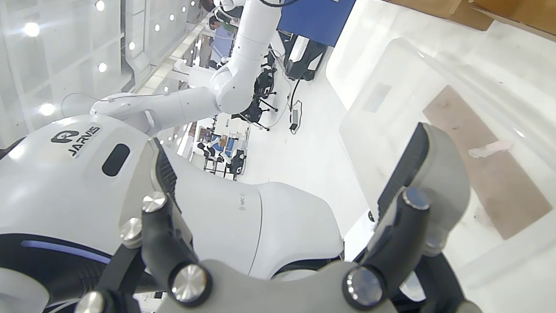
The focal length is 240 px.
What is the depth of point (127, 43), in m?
4.885
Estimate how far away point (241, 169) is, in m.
4.428
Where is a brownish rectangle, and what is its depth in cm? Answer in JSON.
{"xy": [513, 202], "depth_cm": 25.0}
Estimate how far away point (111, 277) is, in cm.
7.0
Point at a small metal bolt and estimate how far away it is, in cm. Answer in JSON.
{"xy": [90, 308], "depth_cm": 5.9}
